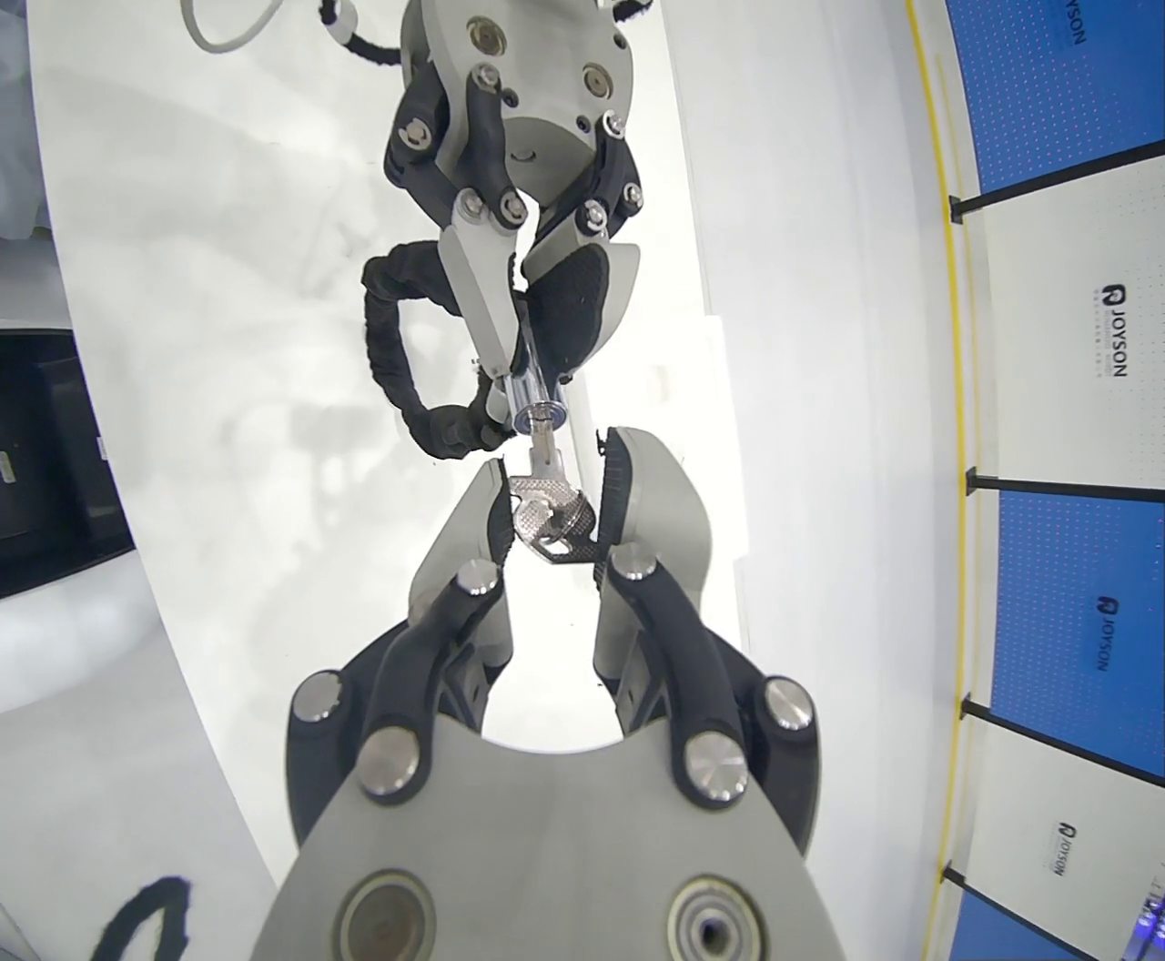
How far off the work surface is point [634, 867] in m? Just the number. 0.39
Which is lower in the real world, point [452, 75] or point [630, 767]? point [452, 75]
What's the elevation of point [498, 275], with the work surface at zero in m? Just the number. 0.29
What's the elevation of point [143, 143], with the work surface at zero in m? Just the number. 0.00
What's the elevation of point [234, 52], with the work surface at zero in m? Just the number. 0.00
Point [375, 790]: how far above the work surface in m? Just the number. 0.37
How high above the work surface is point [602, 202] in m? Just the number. 0.29
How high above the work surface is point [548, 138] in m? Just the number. 0.29
